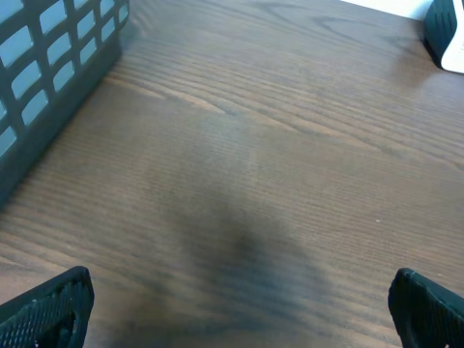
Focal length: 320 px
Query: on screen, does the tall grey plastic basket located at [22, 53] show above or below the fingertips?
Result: above
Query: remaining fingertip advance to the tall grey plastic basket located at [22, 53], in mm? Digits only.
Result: 113
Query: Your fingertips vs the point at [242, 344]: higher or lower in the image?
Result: higher
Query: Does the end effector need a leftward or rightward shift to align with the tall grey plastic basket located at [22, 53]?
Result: left
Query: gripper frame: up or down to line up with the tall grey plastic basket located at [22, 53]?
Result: up
